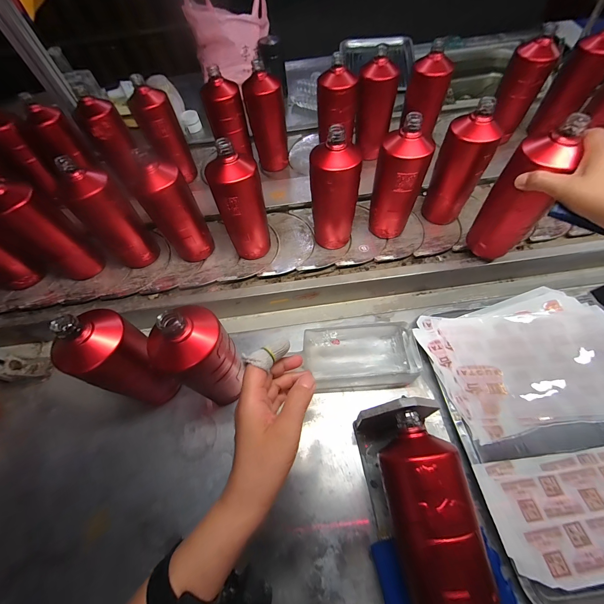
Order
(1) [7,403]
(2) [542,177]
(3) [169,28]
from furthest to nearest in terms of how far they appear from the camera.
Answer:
(3) [169,28]
(1) [7,403]
(2) [542,177]

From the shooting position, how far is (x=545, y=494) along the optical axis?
1.173ft

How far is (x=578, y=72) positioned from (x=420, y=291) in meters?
0.575

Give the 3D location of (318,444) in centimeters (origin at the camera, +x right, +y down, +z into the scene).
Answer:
(2.4, 20.9, 40.7)

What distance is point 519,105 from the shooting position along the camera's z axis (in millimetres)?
616

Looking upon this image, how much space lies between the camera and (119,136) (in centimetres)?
60.9

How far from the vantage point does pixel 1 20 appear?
59.7 centimetres

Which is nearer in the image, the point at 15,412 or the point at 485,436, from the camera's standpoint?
the point at 485,436

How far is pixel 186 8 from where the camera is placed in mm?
800

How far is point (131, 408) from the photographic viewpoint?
0.462 metres

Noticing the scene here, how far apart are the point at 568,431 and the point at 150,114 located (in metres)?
0.923

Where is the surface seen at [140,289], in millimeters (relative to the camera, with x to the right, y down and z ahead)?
(-315, -25, 544)

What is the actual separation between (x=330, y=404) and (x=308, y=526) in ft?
0.506

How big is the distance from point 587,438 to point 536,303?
0.710 ft

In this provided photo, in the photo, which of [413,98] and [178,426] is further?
[413,98]

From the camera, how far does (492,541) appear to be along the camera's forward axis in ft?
1.094

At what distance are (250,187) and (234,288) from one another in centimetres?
18.6

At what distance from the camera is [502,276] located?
0.567 metres

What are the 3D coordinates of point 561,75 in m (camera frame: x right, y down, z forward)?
(0.576, -0.503, 0.617)

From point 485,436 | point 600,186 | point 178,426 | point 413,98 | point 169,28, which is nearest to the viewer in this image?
point 600,186

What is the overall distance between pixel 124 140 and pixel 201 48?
50.9 cm

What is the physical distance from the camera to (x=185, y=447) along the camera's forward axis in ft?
1.364

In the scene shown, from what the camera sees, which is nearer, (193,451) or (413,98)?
(193,451)
